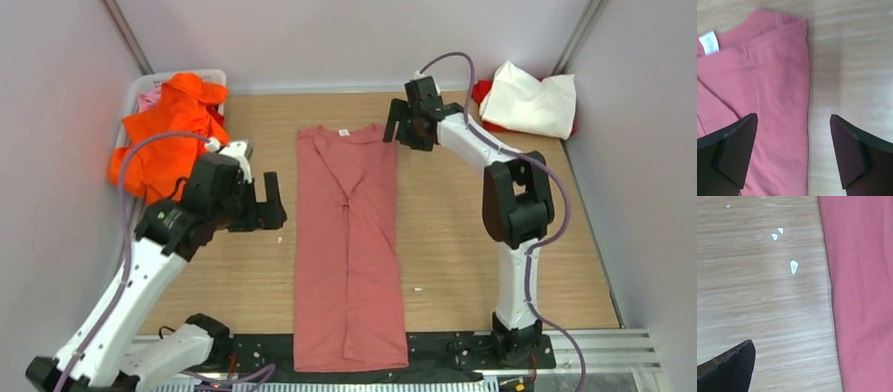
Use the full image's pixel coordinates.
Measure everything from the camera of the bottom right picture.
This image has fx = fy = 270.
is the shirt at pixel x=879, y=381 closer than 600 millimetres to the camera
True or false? true
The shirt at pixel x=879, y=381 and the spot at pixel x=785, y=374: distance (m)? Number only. 0.132
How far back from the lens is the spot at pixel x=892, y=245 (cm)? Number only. 35.1
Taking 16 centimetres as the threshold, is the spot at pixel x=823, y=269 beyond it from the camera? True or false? true
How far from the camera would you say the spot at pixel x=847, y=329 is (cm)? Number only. 35.7
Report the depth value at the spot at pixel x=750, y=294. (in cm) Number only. 34.4
